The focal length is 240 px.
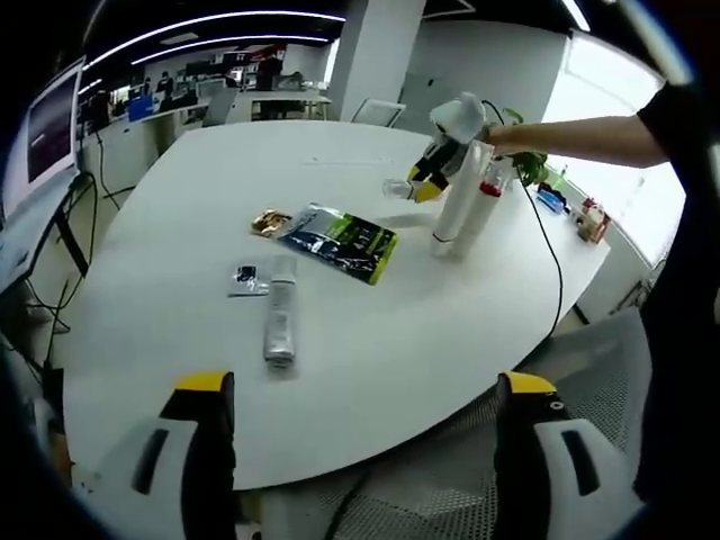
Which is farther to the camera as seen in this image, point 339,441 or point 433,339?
point 433,339

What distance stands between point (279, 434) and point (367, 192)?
444 millimetres

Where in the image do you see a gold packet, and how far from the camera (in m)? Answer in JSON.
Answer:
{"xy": [270, 222], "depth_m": 0.340}

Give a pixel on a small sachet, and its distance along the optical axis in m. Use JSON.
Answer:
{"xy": [245, 279], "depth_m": 0.259}

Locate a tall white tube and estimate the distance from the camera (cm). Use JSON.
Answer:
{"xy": [455, 201], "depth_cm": 29.7}

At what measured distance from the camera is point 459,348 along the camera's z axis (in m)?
0.253

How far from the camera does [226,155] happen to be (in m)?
0.517

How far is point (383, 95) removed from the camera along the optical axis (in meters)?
2.397

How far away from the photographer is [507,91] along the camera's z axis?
1729mm

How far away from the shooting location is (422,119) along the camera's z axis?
9.582ft

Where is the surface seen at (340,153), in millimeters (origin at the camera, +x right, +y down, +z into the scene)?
(-71, -338, 632)

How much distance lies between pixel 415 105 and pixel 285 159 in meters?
3.379

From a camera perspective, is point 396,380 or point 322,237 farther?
point 322,237

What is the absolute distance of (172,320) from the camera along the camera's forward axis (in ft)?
0.641

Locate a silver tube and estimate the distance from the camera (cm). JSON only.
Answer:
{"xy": [279, 321], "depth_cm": 20.3}

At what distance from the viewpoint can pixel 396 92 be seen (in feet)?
7.986

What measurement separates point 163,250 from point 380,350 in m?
0.332

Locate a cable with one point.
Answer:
(550, 249)

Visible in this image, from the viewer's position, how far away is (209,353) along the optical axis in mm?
186

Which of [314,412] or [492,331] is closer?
[314,412]

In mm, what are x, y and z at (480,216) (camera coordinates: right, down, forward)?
(178, -81, 326)

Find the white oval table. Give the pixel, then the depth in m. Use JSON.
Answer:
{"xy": [381, 326], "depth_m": 0.256}

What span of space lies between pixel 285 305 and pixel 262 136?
2.398 ft
